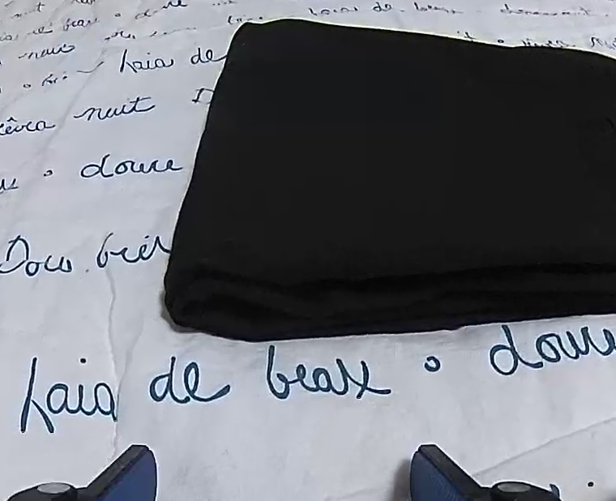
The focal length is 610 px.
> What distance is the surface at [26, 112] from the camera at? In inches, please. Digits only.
13.4
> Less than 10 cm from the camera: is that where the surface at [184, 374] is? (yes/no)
No
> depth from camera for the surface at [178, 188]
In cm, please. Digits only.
26.0
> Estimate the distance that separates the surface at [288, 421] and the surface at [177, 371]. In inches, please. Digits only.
1.6
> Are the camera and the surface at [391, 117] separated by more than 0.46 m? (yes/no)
No
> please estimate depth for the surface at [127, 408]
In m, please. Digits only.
0.171
